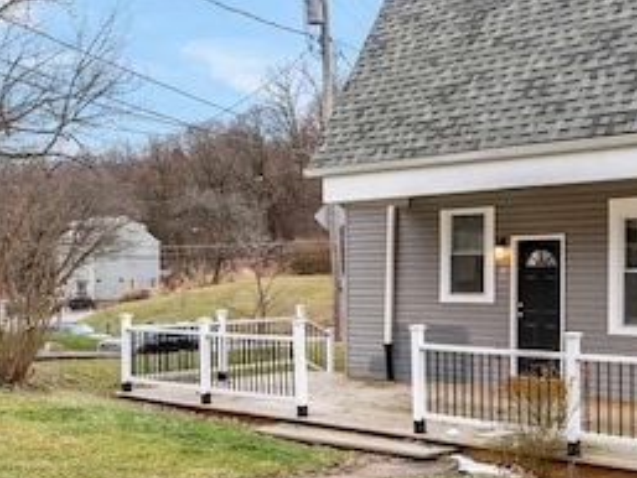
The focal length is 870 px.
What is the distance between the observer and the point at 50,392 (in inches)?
449

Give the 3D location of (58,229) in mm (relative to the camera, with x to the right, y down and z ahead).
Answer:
(-3505, -113, 12556)

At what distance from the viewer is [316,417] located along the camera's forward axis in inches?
373

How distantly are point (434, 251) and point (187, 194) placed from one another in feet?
158

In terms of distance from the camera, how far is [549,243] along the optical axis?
35.8 ft

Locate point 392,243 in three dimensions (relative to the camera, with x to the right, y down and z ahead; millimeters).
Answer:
(1103, 78, 12652)

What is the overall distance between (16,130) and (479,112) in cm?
1246

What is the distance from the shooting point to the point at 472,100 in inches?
447

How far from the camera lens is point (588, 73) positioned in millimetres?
10239

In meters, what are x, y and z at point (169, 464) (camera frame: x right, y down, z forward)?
(-1.19, 1.85, 7.27)

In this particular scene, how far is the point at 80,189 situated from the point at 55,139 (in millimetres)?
4177

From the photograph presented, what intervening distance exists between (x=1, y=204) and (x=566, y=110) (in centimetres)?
961

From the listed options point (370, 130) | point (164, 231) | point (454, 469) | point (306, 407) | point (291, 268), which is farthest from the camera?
point (164, 231)

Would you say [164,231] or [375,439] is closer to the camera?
[375,439]

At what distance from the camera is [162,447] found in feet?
26.0

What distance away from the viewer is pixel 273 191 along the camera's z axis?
5421cm

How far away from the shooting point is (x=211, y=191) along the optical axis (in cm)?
5709

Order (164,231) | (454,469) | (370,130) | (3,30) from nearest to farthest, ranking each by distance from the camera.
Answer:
1. (454,469)
2. (370,130)
3. (3,30)
4. (164,231)

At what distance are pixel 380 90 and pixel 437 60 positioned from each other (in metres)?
0.97

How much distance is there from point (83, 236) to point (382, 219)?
4.87 meters

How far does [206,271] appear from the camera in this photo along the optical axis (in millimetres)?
51226

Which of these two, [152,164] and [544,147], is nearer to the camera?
[544,147]

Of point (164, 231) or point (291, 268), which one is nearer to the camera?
point (291, 268)
